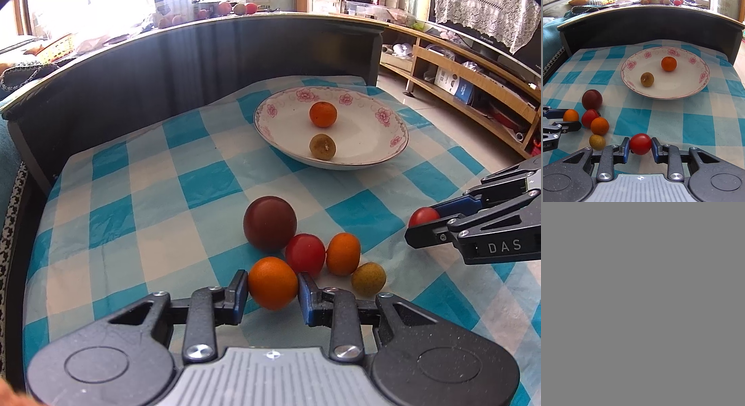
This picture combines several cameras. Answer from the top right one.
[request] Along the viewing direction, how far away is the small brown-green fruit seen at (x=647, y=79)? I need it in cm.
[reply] Depth: 23.6 centimetres.
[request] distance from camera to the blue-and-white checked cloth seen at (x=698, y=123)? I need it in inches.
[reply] The depth is 7.5 inches.
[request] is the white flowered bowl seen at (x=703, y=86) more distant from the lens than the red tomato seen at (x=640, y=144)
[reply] Yes
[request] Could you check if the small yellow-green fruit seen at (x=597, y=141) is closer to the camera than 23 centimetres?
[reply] Yes
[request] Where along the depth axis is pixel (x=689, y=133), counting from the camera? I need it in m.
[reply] It's 0.180 metres away.
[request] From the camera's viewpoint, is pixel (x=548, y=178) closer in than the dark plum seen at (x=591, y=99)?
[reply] Yes
